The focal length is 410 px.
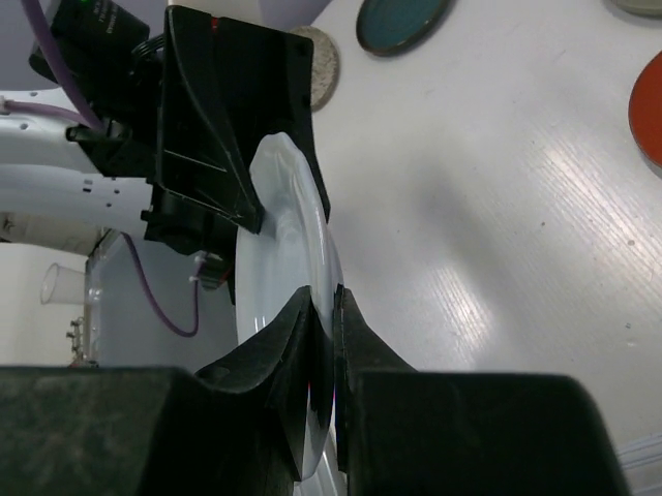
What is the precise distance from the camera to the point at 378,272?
436 millimetres

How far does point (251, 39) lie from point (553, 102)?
271 mm

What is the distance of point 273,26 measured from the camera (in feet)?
2.171

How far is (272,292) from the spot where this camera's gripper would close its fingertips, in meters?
0.073

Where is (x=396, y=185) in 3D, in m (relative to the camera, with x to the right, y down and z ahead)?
(0.063, -0.067, 0.451)

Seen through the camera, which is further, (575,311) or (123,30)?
(575,311)

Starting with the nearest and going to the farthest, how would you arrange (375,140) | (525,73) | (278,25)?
(525,73) → (375,140) → (278,25)

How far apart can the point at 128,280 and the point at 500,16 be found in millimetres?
793

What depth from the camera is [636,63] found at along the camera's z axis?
0.324m

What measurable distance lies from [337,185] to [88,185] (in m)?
0.284

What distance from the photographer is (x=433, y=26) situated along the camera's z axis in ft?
1.561

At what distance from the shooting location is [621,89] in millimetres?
327

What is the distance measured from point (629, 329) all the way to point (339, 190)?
328mm

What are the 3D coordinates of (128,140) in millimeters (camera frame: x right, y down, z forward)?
(-165, -83, 317)

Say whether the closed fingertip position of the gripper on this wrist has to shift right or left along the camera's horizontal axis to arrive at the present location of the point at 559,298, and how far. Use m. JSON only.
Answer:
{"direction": "right", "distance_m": 0.178}

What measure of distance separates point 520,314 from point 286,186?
246 millimetres

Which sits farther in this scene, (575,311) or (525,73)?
(525,73)

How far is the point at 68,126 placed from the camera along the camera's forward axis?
33.1cm

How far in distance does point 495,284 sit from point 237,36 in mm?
275

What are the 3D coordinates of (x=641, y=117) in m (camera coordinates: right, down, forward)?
(0.225, -0.096, 0.299)

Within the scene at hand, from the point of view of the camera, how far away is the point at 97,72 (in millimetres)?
265

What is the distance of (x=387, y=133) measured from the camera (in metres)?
0.479

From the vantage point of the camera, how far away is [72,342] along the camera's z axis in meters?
0.892

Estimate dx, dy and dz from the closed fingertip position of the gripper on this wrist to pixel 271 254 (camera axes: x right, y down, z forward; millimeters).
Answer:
(-30, -14, 63)

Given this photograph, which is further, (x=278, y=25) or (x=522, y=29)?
(x=278, y=25)

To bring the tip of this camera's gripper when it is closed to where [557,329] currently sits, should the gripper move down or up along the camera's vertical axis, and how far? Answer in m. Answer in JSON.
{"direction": "down", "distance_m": 0.046}

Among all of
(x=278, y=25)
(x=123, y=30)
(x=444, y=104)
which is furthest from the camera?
(x=278, y=25)
